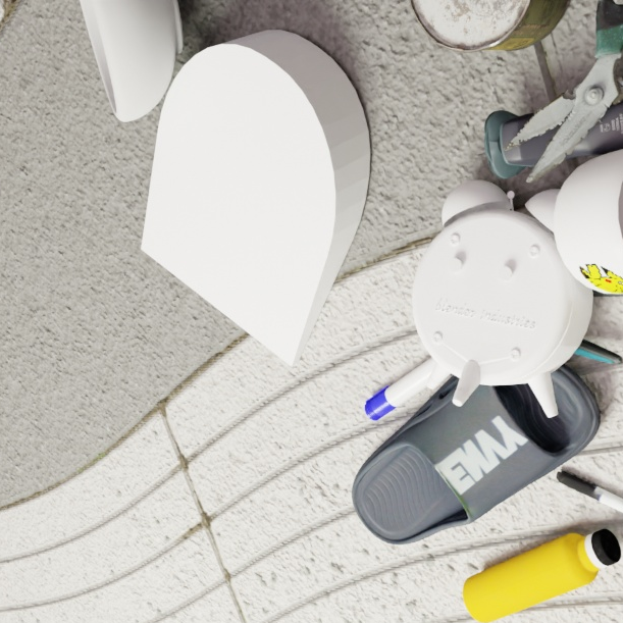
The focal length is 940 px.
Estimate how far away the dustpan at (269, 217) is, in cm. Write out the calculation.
Edges: (318, 46), (201, 298)
True size across the line of sight ≈ 23.8 cm
Size in pixels = sqrt((318 - 201)^2 + (298 - 46)^2) = 278 px
Depth = focal length * true size / size in pixels = 940 * 23.8 / 278 = 80.5 cm
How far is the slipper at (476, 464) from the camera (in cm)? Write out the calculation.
Edges: (358, 516), (578, 375)
True size across the line of sight ≈ 21.3 cm
Size in pixels = sqrt((578 - 358)^2 + (516 - 375)^2) = 261 px
Depth = focal length * true size / size in pixels = 940 * 21.3 / 261 = 76.7 cm
